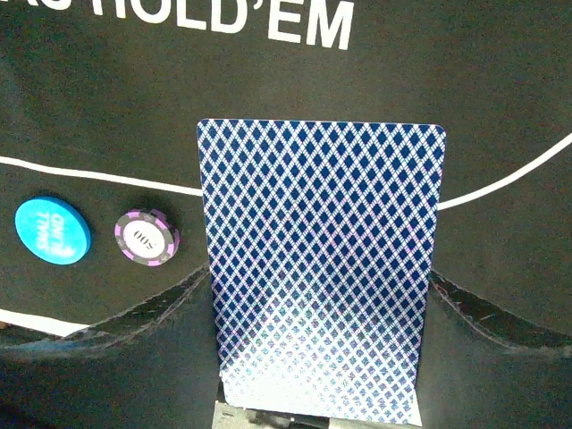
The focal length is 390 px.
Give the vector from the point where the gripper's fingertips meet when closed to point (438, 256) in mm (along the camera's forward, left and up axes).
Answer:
(86, -84, -9)

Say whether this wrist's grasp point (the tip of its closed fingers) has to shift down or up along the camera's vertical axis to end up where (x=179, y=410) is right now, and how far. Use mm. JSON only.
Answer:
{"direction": "down", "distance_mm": 28}

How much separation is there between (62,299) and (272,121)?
0.28 m

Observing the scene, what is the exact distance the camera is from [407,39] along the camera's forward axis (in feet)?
0.62

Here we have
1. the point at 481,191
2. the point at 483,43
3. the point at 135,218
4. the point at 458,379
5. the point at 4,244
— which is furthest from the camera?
the point at 4,244

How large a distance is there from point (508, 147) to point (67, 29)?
0.818ft

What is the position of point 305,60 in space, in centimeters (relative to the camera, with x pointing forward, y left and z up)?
(20.2, -1.0, 8.1)

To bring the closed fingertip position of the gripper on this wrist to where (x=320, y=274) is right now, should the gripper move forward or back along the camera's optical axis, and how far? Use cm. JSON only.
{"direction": "back", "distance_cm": 4.0}

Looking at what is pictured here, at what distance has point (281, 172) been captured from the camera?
0.10 meters

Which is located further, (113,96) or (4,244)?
(4,244)

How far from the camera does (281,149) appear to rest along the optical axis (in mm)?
100

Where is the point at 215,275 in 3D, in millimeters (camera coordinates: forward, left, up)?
(118, 21, -18)

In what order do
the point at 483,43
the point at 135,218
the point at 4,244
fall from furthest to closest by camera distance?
the point at 4,244 → the point at 135,218 → the point at 483,43

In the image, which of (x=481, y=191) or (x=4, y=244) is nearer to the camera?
(x=481, y=191)

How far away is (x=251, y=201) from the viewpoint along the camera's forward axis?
0.347 ft

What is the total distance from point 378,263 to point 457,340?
0.099 feet

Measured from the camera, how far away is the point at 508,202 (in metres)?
0.21

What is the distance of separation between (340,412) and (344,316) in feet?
0.12

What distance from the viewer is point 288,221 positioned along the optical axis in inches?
4.15

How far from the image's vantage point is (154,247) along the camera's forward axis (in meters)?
0.26

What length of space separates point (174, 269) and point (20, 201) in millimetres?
113

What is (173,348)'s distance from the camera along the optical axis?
88 mm

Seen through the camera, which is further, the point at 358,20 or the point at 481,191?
the point at 481,191

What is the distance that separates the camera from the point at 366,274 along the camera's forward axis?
0.349 feet

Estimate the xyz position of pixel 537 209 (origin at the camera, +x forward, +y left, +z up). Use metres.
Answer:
(0.212, -0.147, 0.003)

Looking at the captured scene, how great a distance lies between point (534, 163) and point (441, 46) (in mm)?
83

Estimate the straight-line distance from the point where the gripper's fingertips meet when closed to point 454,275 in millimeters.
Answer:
134
